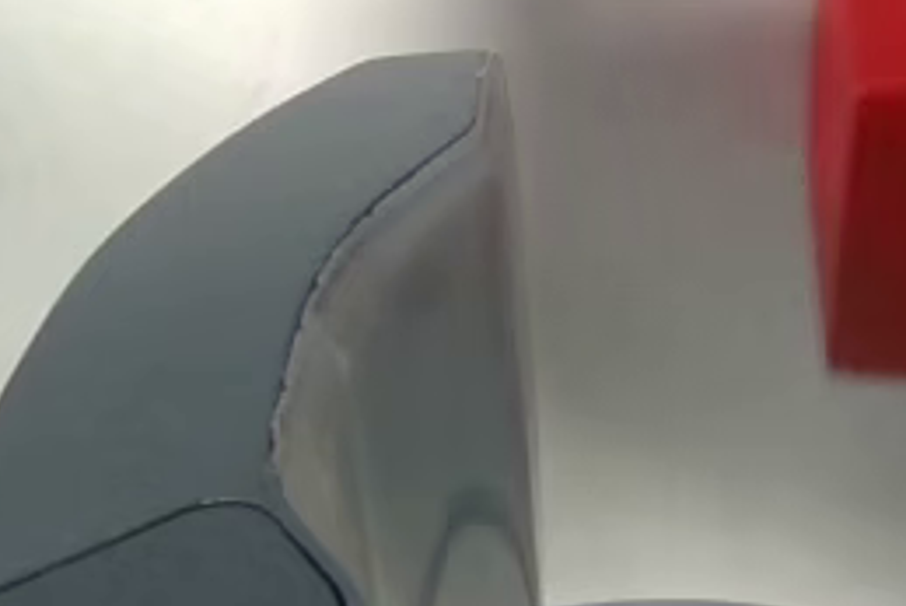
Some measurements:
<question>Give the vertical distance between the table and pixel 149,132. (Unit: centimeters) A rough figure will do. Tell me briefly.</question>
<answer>Its height is 0cm.</answer>
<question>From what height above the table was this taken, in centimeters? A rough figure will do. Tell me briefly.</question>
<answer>It's 14cm up.</answer>
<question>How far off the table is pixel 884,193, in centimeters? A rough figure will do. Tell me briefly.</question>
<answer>It's 4cm up.</answer>
